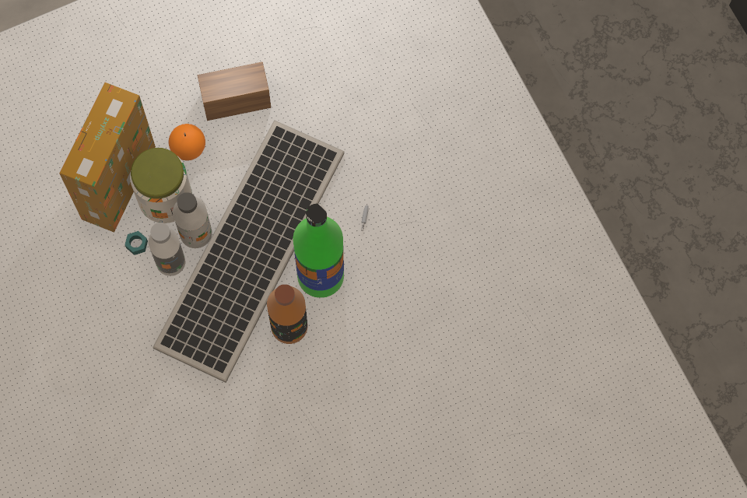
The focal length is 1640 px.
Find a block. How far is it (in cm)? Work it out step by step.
Position in the image: (234, 91)
Edge pixels: (202, 97), (267, 84)
Span in pixels = √((267 − 202)² + (97 − 84)²) = 66 px
Physical span ≈ 10.8 cm
Depth = focal length × physical span ÷ span in pixels = 1640 × 10.8 ÷ 66 = 268.4 cm
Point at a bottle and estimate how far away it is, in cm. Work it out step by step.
Position in the image: (287, 314)
Edge pixels: (268, 317), (306, 310)
Span in pixels = √((306 − 268)² + (317 − 310)²) = 39 px
Physical span ≈ 5.8 cm
Depth = focal length × physical span ÷ span in pixels = 1640 × 5.8 ÷ 39 = 243.9 cm
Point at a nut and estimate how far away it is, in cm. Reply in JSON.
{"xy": [134, 236], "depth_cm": 266.4}
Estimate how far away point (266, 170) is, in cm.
269.6
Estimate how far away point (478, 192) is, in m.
2.706
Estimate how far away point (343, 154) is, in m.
2.719
